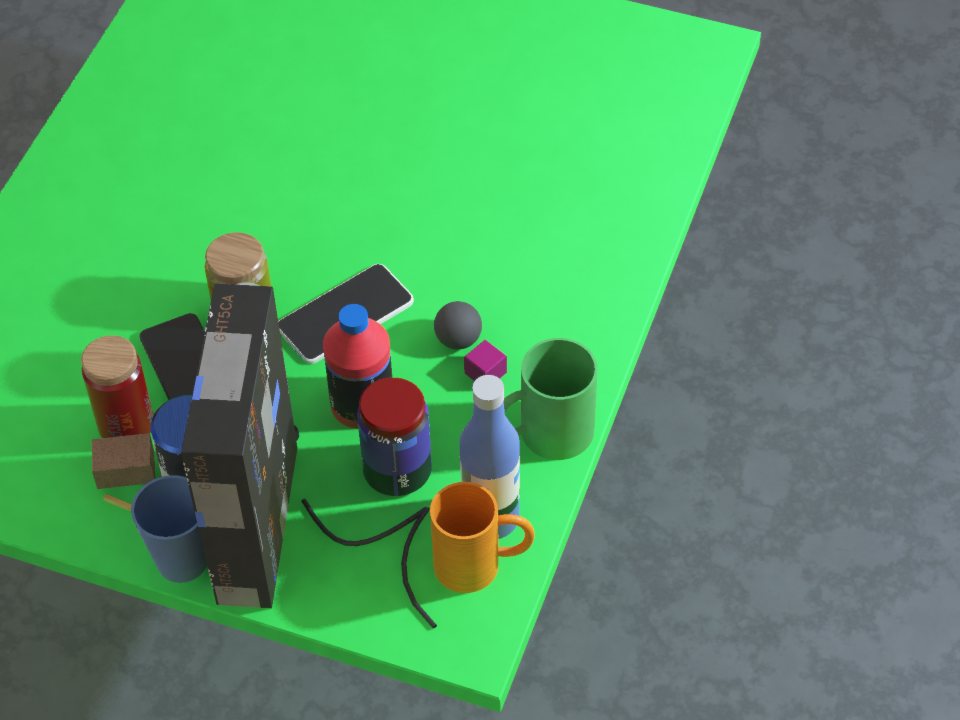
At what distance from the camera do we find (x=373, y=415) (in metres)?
2.11

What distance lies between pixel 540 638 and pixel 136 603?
56.5 cm

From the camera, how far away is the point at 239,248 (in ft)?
7.45

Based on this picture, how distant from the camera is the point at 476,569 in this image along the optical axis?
209.1 centimetres

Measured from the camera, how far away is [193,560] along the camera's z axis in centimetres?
210.5

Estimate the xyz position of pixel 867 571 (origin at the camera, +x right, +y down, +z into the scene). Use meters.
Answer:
(0.543, 0.296, 2.907)

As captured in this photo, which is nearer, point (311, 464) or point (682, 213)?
point (311, 464)

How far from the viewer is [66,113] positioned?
2.53 meters

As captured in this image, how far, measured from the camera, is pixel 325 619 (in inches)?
83.04

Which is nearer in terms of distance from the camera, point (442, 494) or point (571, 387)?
point (442, 494)

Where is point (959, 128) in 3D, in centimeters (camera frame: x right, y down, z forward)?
(78.6, -38.0, 340.1)

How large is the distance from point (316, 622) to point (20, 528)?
0.34 meters

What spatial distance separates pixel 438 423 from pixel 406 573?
193 millimetres

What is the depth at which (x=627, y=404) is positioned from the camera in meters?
3.08

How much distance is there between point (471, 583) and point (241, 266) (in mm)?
438

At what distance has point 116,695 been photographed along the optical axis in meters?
2.81

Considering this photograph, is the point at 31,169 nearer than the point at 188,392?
No
